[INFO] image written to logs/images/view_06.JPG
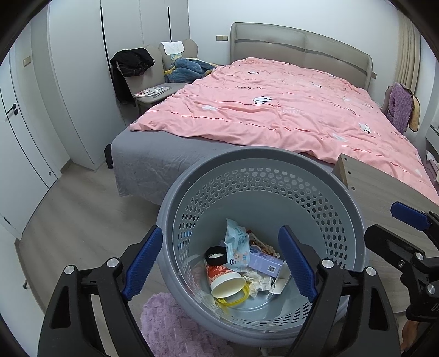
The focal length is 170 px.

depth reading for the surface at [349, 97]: 95.9 cm.
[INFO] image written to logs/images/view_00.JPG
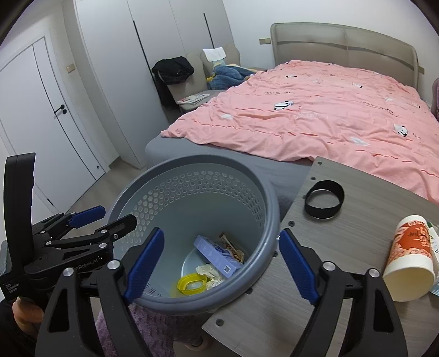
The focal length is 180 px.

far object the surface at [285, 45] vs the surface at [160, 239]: The surface at [285, 45].
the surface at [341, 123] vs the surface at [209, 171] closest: The surface at [209, 171].
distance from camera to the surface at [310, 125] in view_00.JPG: 53.5 cm.
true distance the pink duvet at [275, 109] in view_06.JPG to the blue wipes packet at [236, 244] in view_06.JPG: 57.2 cm.
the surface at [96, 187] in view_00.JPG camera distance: 164.3 cm.
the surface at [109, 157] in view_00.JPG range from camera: 180.0 cm.
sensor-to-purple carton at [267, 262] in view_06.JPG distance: 32.1 cm.
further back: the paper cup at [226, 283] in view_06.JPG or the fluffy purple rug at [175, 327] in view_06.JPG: The paper cup.
